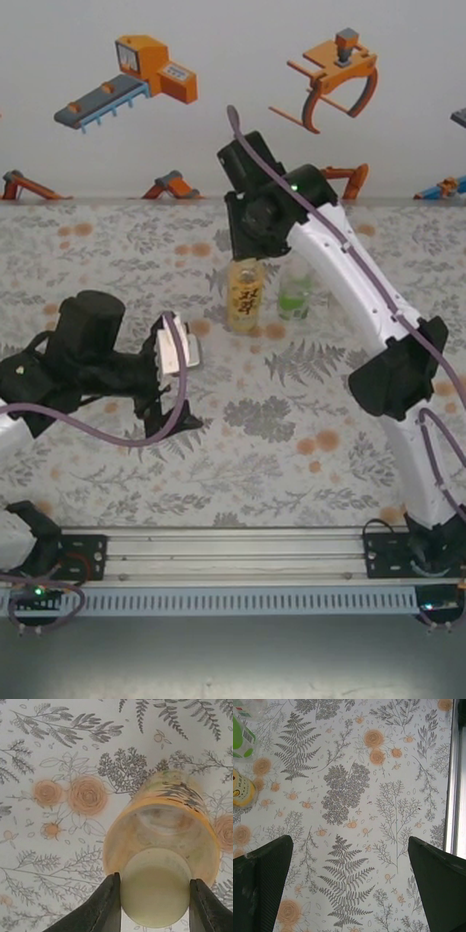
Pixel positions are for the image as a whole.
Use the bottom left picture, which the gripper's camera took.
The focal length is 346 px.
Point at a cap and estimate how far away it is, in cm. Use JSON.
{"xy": [155, 890], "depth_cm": 13.6}
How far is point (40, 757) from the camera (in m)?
0.34
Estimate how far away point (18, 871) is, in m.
0.38
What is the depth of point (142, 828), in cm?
16.7
